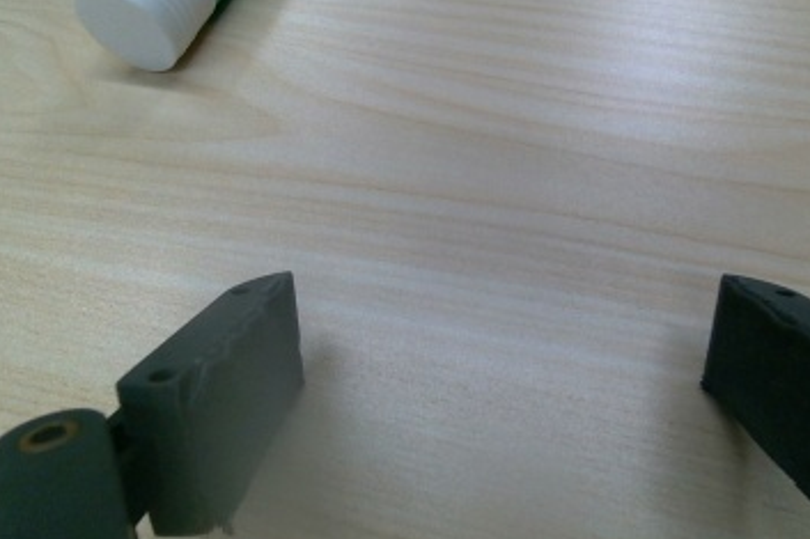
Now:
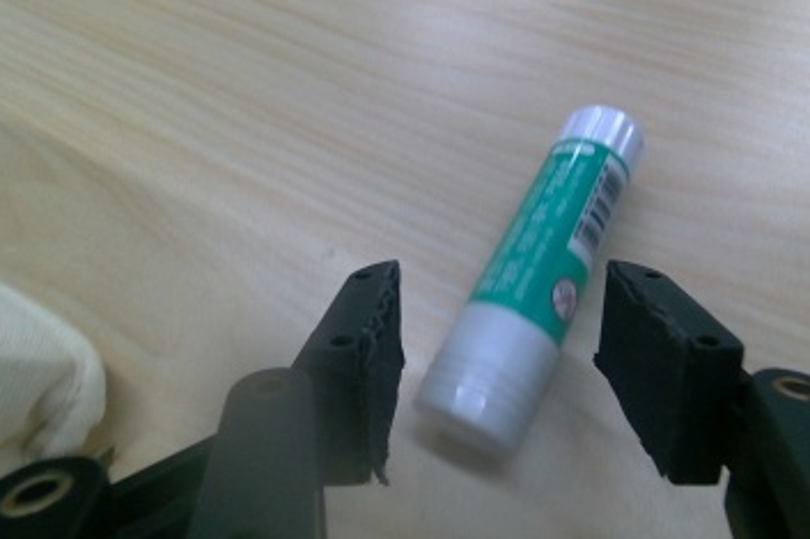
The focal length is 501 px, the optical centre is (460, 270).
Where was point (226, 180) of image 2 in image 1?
out of view
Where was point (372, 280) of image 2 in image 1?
on the gripper
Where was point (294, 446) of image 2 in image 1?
on the gripper
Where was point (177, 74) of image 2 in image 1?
out of view
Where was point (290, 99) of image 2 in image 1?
out of view
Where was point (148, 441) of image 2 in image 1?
out of view
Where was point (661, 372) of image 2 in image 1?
on the gripper
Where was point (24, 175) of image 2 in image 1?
out of view
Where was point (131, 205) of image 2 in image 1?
out of view
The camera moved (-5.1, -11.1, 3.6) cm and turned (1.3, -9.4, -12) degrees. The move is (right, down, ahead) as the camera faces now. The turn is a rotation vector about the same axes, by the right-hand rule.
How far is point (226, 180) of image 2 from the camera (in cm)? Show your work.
Same point in image 1: out of view, so can't triangulate
Depth ≈ 16.8 cm
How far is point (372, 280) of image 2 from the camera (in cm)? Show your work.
Same point in image 1: it moves with the camera, so can't triangulate
Depth ≈ 9.2 cm
